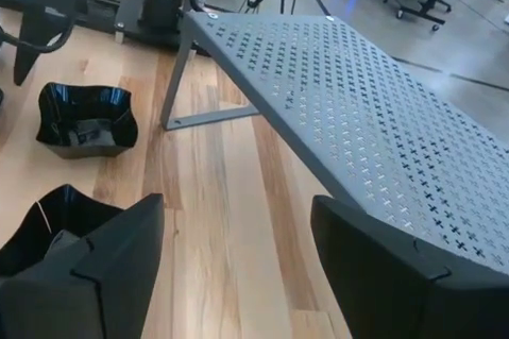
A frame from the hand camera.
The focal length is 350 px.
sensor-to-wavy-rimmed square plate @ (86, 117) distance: 377 mm
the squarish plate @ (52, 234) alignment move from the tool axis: left: 133 mm, down: 101 mm
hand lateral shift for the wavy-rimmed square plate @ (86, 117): left: 142 mm
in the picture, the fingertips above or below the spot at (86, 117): below
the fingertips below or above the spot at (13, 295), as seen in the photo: above
